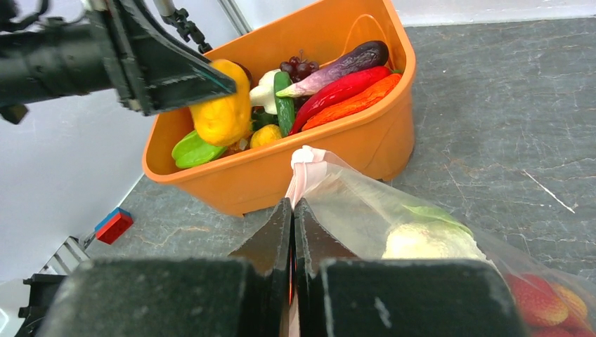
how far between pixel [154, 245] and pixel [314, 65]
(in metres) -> 0.440m.
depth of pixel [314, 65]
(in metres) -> 0.515m.
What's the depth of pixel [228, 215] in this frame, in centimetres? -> 53.4cm.
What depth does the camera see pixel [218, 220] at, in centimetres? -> 53.9cm.
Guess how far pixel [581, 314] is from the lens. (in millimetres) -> 280mm.
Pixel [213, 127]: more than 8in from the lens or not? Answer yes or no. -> Yes.
